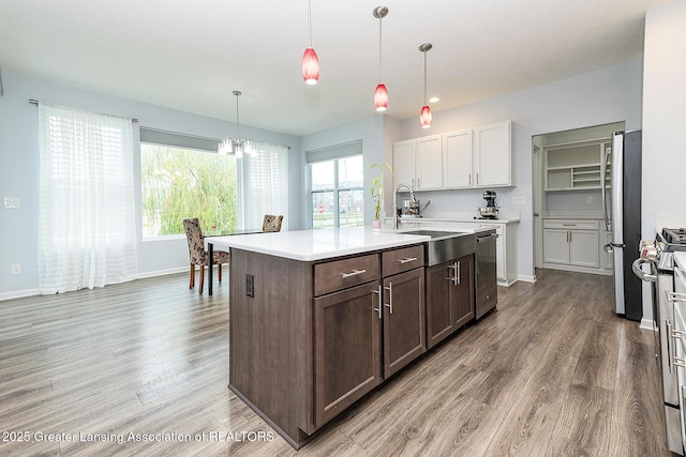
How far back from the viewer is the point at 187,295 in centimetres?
389

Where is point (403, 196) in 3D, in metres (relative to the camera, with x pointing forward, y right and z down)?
(5.89, 1.13, -0.60)

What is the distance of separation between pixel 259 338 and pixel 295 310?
0.36m

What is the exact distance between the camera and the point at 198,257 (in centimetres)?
406

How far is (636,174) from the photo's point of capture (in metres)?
2.79

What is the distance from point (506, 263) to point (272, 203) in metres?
4.42

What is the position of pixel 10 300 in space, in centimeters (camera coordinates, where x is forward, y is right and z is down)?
(374, -395, 85)

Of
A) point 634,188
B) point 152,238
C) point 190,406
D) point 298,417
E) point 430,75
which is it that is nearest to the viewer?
point 298,417

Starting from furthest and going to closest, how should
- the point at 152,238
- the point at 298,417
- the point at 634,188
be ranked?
the point at 152,238 > the point at 634,188 > the point at 298,417

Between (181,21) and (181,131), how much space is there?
110 inches

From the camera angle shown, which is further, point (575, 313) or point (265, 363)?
point (575, 313)

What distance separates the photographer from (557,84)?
13.7ft

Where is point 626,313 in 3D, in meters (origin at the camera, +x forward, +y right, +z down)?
(2.89, 2.60, 0.78)

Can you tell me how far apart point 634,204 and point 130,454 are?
3987 mm

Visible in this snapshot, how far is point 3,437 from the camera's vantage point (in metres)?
1.46

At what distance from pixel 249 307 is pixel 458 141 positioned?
13.9 feet

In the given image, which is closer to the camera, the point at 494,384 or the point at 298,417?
the point at 298,417

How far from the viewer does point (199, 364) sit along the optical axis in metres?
2.18

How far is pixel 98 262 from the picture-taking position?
172 inches

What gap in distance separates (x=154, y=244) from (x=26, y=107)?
227cm

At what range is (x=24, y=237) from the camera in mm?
3898

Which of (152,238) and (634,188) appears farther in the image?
(152,238)

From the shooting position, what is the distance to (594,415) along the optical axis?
158cm
